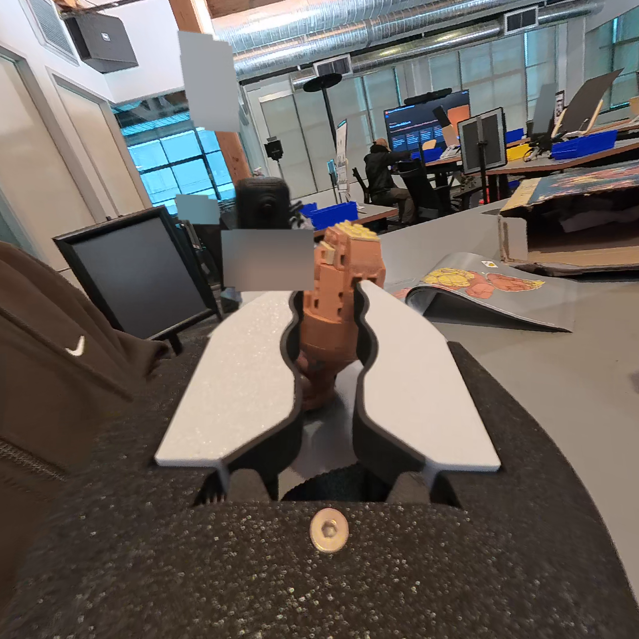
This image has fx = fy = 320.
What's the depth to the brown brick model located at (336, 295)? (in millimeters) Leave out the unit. 155
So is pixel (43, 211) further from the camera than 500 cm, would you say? no
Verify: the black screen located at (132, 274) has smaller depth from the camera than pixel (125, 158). yes
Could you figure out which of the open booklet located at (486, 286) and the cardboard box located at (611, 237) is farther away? cardboard box
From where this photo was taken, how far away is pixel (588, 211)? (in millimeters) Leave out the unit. 494
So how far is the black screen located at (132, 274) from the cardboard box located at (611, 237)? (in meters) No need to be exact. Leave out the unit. 0.95
